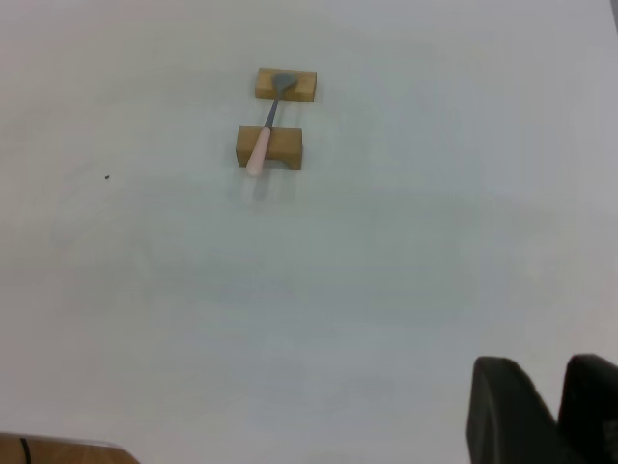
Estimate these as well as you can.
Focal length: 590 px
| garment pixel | Can't see any garment |
| the pink spoon depth estimate | 53 centimetres |
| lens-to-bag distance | Can't see any bag |
